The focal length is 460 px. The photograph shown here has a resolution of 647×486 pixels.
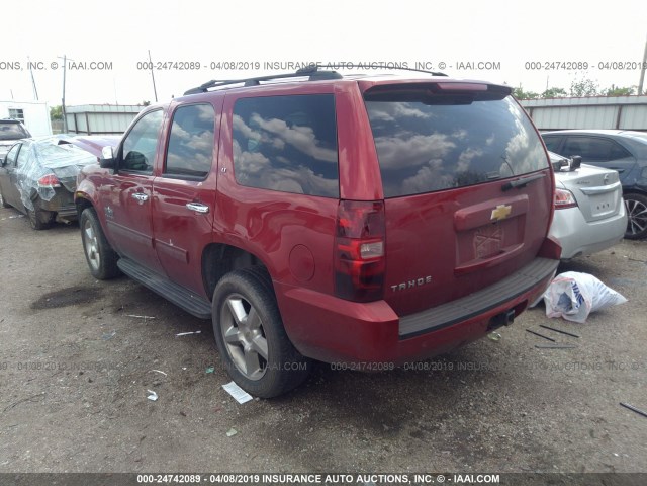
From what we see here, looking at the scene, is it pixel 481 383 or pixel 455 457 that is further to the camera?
pixel 481 383

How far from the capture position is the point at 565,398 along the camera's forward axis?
118 inches

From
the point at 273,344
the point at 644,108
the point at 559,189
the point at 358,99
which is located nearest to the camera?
the point at 358,99

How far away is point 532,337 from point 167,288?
3068 mm

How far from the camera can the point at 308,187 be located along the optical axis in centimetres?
243

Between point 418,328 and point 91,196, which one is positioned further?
point 91,196

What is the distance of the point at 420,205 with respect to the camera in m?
2.31

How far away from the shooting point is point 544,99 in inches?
719

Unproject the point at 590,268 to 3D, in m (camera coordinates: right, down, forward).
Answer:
(3.16, 0.30, 5.48)

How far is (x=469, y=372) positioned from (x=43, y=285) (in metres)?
4.77

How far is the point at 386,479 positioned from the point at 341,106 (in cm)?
190

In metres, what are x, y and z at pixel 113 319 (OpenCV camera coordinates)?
(-1.97, 0.72, 4.36)

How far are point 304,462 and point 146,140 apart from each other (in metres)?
3.01

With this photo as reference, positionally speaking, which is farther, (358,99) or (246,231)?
(246,231)

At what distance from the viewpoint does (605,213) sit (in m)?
4.81

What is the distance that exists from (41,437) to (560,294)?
13.6 ft

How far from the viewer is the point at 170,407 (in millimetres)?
2994

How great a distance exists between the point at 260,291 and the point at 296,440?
88cm

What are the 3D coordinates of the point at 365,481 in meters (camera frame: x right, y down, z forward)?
(0.21, 1.20, 2.35)

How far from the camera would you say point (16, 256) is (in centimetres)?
659

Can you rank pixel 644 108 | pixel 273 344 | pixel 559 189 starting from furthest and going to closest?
pixel 644 108 > pixel 559 189 > pixel 273 344

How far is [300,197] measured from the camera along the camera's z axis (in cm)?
245

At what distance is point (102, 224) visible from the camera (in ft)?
15.9
